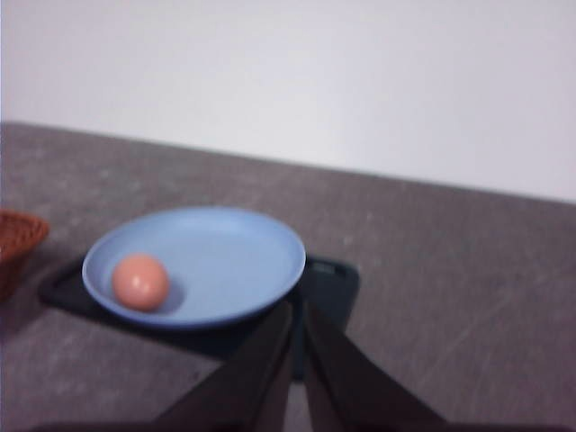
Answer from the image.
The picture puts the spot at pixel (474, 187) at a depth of 28.0 inches.
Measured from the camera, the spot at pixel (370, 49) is 26.4 inches away.
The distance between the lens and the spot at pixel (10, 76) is 34.5 inches.
